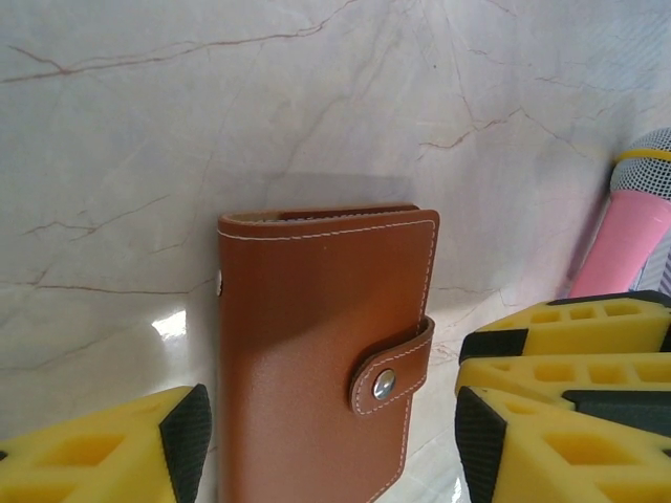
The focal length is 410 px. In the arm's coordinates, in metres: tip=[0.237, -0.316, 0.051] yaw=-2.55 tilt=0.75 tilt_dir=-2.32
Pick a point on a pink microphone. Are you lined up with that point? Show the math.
Pink microphone: pixel (624, 241)
Going straight down, the gripper lands at: (291, 379)
Offset right in the picture ≈ 0.243 m
Offset up in the picture ≈ -0.008 m (as if seen from straight overhead; perspective puts the point's pixel above the landing spot)
Picture right, in the arm's axes = (cos(yaw), sin(yaw)) = (cos(-2.55), sin(-2.55)) = (-0.830, -0.558)
Picture up, in the arm's axes = (-sin(yaw), cos(yaw)) = (0.558, -0.830)
Move = offset right × picture right + offset up × picture up = 0.243 × (-0.830, -0.558) + (-0.008) × (0.558, -0.830) = (-0.206, -0.129) m
New position = tip + move = (0.237, -0.316) + (-0.206, -0.129) = (0.031, -0.445) m
Distance to move = √((-0.206)² + (-0.129)²) = 0.243 m
Lined up (within 0.02 m)? 0.243 ≥ 0.02, so no
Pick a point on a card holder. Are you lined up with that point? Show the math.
Card holder: pixel (304, 346)
Going straight down, the gripper lands at: (291, 379)
Offset right in the picture ≈ 0.005 m
Offset up in the picture ≈ 0.007 m
Picture right, in the arm's axes = (cos(yaw), sin(yaw)) = (cos(-2.55), sin(-2.55)) = (-0.830, -0.558)
Picture up, in the arm's axes = (-sin(yaw), cos(yaw)) = (0.558, -0.830)
Move = offset right × picture right + offset up × picture up = 0.005 × (-0.830, -0.558) + 0.007 × (0.558, -0.830) = (0.000, -0.009) m
New position = tip + move = (0.237, -0.316) + (0.000, -0.009) = (0.237, -0.325) m
Distance to move = √(0.000² + (-0.009)²) = 0.009 m
Lined up (within 0.02 m)? 0.009 < 0.02, so yes
